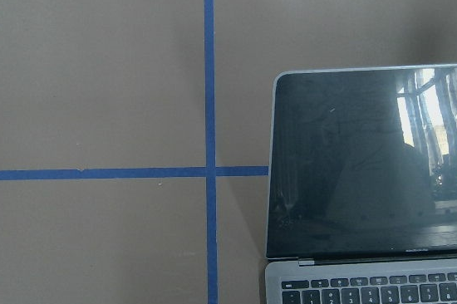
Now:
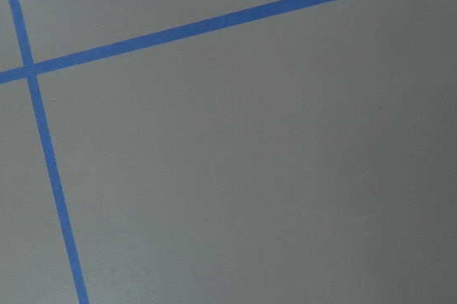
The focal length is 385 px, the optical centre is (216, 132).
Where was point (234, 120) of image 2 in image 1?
out of view
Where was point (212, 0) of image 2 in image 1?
out of view
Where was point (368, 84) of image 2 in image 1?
[86, 245]
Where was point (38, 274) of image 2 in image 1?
out of view
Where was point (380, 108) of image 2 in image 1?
[91, 265]
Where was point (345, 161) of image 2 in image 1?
[58, 303]
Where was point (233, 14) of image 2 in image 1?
[1, 171]
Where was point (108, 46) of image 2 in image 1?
out of view
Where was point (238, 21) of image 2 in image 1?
[4, 177]
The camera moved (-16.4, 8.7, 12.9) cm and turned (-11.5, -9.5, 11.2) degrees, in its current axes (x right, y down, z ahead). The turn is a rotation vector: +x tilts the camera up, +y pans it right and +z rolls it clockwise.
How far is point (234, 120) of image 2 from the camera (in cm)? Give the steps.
Match in image 1: out of view, so can't triangulate
Depth by eye ≈ 31.7 cm
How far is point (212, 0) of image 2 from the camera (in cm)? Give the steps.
Match in image 1: out of view, so can't triangulate
Depth by eye ≈ 31.1 cm
